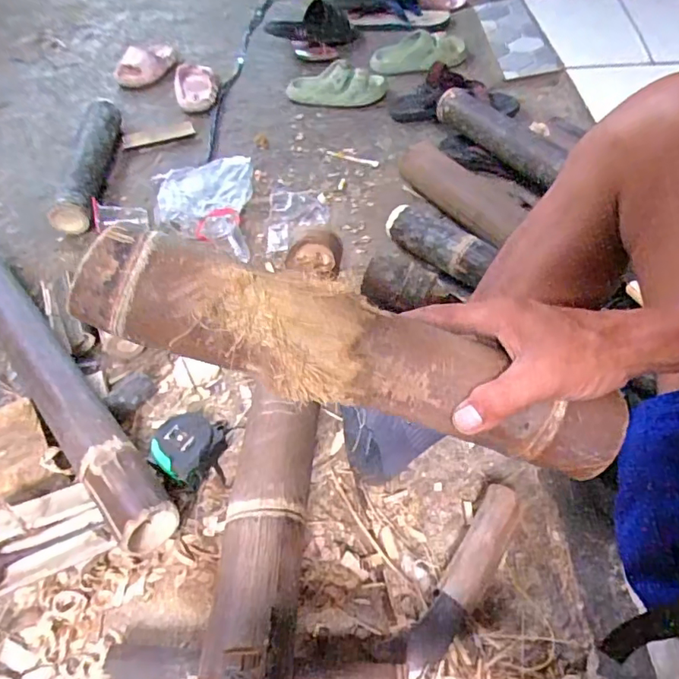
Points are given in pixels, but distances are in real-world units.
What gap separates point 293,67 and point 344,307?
3.665ft

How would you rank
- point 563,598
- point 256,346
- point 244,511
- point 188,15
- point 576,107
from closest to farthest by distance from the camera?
1. point 256,346
2. point 244,511
3. point 563,598
4. point 576,107
5. point 188,15

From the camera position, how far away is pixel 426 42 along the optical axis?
47.35 inches

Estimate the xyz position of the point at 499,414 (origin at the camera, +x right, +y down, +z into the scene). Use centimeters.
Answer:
(9.5, 4.4, 31.1)

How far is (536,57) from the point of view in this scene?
1.135 m

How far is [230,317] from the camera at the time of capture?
0.305m

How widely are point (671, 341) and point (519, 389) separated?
0.319 ft

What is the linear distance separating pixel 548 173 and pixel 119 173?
764mm

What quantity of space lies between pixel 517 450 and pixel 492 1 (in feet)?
4.521

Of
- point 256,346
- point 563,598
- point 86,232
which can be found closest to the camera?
point 256,346

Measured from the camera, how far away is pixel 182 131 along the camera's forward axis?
107.5cm

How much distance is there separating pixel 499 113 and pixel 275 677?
99.6 centimetres

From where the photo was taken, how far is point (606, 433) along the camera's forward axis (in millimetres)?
339

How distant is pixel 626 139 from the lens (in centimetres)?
39.3

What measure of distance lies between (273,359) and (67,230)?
72.6 centimetres

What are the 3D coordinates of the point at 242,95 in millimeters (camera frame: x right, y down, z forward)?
(-216, -544, 1165)

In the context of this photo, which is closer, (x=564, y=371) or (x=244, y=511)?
(x=564, y=371)

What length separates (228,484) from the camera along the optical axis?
625mm

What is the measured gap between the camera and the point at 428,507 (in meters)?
0.606

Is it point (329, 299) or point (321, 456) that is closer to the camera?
point (329, 299)

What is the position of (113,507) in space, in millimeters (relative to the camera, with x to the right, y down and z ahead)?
(-224, 167, 518)

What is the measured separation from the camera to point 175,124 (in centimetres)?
109.3
